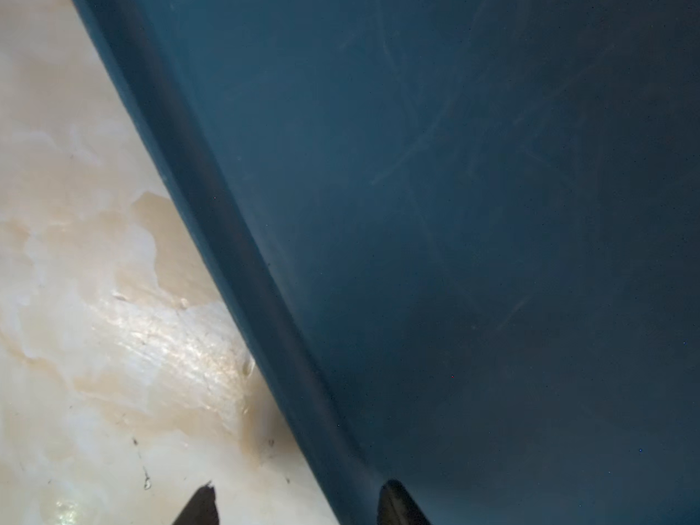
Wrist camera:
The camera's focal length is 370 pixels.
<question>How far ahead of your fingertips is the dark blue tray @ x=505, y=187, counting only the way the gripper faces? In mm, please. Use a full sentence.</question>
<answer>Along the gripper's pointing direction, the dark blue tray @ x=505, y=187 lies ahead of the fingertips by 32 millimetres.</answer>
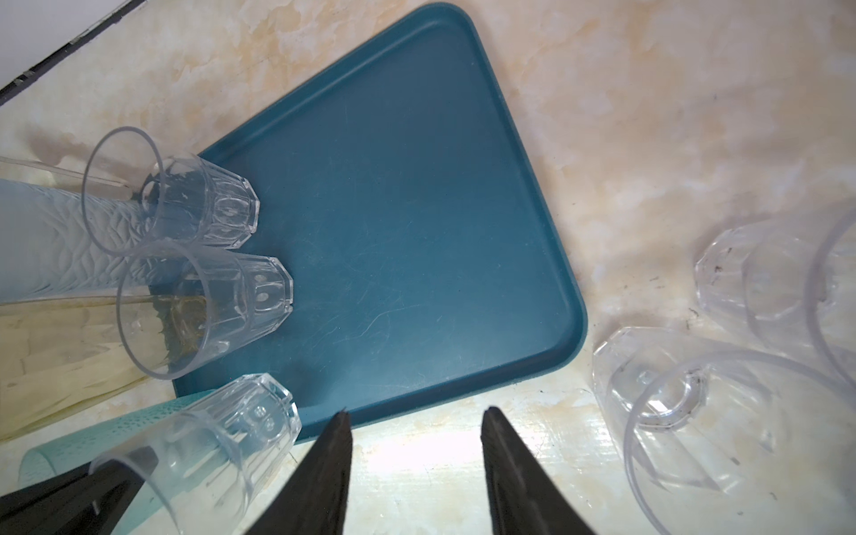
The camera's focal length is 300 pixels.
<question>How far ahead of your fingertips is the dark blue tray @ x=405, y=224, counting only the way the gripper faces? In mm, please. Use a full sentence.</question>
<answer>Along the gripper's pointing direction, the dark blue tray @ x=405, y=224 lies ahead of the fingertips by 172 millimetres.</answer>
